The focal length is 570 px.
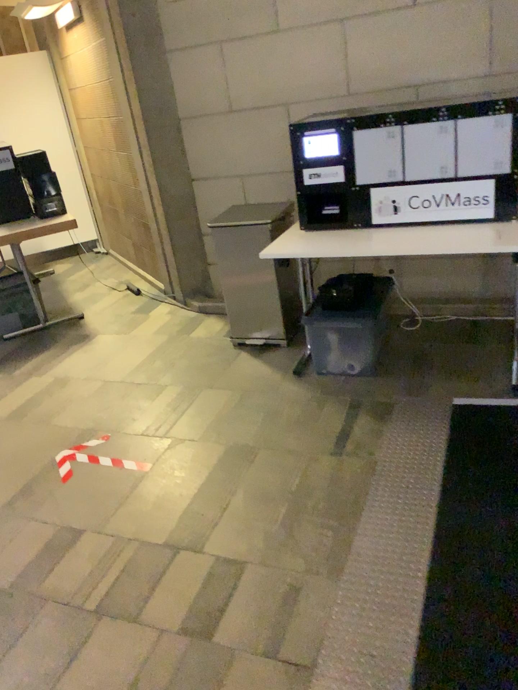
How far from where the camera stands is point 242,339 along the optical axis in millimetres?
3465

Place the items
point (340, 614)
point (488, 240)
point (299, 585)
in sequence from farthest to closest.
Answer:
point (488, 240), point (299, 585), point (340, 614)

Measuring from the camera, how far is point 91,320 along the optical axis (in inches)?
167

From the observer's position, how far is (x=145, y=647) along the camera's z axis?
1.68 meters

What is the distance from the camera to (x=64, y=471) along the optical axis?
2.54 metres

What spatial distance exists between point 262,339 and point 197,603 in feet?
6.04

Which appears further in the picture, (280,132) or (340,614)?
(280,132)

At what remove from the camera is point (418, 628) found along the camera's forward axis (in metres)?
1.58

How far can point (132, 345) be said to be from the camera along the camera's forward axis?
3.72 m

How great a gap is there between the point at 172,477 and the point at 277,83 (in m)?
2.42

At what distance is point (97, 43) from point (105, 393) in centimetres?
257

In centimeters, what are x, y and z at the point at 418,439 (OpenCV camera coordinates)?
(67, 42, 237)

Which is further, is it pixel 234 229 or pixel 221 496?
pixel 234 229

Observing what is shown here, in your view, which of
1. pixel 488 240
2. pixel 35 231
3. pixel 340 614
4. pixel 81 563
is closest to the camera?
pixel 340 614

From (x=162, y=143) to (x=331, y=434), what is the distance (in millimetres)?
2409

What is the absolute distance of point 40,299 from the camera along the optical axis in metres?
4.66

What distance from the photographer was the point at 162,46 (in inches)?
142

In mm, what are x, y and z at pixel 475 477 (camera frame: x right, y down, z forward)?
(790, 509, 2078)

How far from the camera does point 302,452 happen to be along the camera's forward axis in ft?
7.97

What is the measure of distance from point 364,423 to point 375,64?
2.05m

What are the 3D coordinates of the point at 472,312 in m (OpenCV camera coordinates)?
(1.27, -0.15, 3.37)

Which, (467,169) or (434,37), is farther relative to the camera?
(434,37)

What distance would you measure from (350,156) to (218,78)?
1.38m
